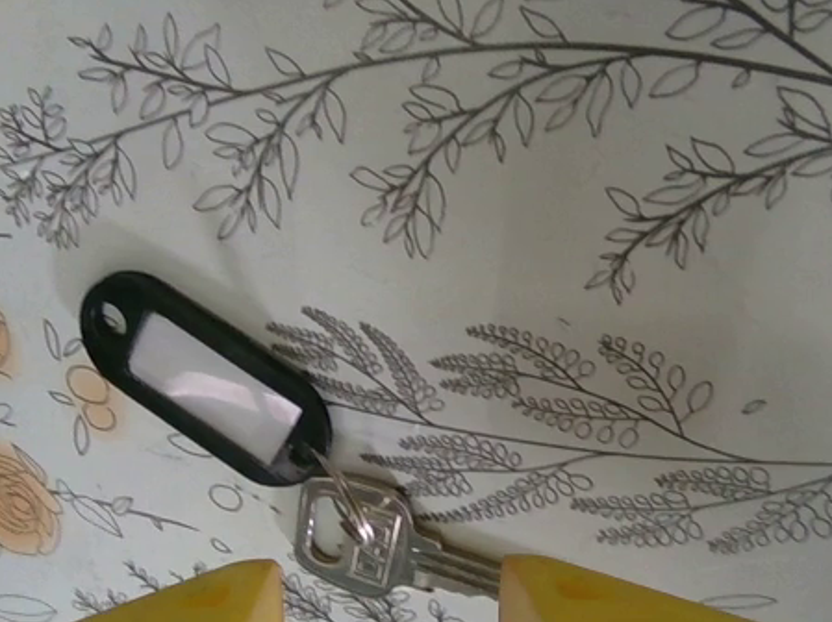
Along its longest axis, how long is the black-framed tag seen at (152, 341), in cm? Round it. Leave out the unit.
5
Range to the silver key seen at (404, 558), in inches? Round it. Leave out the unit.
5
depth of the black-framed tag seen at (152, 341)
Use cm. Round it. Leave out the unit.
12
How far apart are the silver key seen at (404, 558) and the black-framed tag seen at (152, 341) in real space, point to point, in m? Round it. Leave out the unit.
0.06
